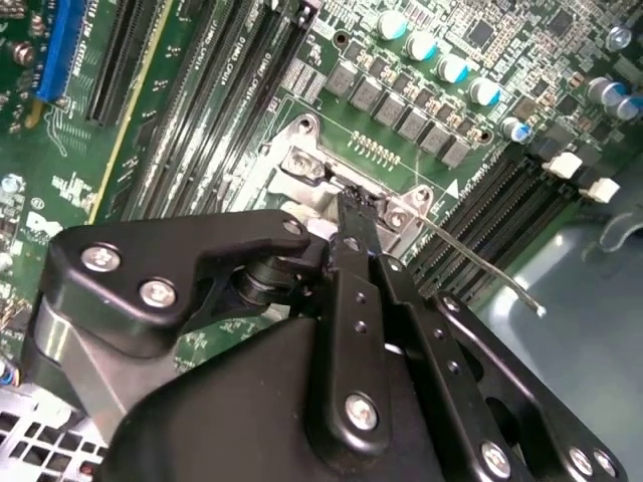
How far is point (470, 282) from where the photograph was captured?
0.186 meters

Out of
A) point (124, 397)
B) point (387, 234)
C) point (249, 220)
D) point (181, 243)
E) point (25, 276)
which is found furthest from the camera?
point (25, 276)

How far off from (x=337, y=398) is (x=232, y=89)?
118mm

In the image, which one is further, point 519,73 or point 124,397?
point 519,73

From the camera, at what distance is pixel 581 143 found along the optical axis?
0.493ft

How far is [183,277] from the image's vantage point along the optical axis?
76 millimetres

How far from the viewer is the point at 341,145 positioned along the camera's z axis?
0.510 feet

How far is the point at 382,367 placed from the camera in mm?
76

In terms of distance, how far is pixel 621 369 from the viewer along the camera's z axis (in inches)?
5.21

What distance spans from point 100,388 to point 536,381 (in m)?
0.099

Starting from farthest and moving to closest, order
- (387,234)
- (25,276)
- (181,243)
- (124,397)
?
(25,276) > (387,234) > (181,243) > (124,397)

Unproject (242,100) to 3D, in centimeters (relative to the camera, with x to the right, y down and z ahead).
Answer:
(-2.9, -5.1, 14.6)

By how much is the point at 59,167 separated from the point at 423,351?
158mm

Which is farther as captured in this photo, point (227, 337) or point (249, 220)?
point (227, 337)

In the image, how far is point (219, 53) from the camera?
0.137m

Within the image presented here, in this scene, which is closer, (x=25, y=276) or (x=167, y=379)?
(x=167, y=379)

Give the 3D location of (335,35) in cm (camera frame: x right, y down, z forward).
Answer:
(0.5, -7.0, 13.6)

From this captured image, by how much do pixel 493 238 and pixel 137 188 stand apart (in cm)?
15.2

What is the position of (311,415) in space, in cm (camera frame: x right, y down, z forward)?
(-0.1, 2.9, 6.4)

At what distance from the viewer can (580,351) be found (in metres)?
0.148

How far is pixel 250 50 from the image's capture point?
0.449ft

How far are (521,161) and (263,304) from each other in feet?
0.346

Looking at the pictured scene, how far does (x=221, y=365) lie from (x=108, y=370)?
18mm
